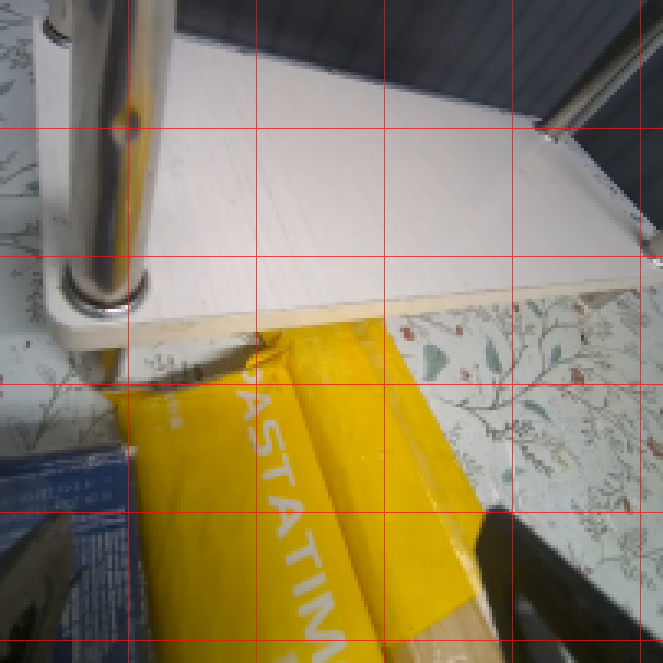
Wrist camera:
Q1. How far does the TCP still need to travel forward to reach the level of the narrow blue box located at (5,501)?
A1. About 1.1 inches.

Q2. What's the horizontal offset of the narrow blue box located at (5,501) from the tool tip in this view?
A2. 3.4 inches left.

